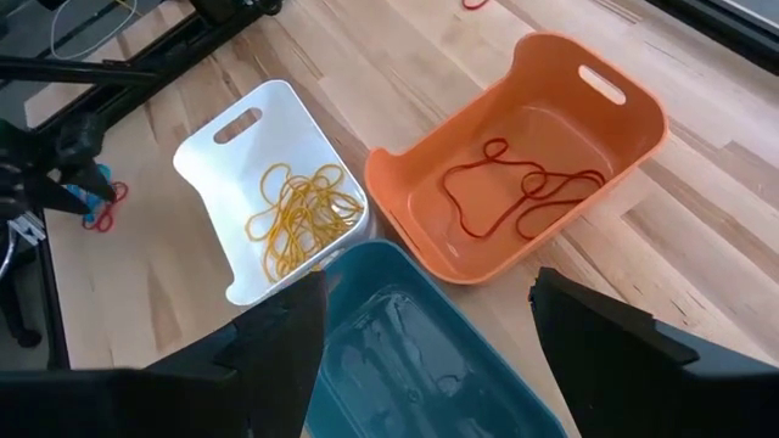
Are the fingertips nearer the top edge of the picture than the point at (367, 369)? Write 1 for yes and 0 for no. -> 1
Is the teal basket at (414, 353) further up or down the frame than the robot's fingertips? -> down
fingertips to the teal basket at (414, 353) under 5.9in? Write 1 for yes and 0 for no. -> 0
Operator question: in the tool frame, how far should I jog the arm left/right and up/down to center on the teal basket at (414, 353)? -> 0.1in right; 6.6in down
